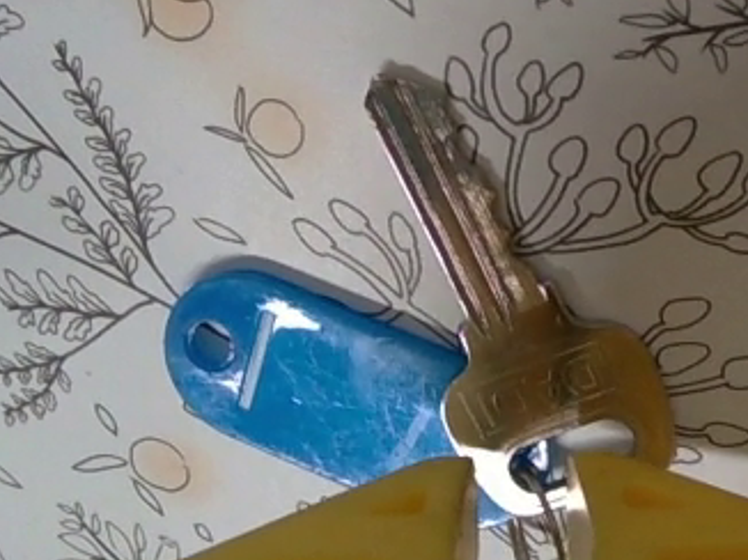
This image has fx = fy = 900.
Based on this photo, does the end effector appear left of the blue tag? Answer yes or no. no
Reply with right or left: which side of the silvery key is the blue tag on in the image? left
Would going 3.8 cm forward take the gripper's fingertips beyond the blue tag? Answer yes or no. yes
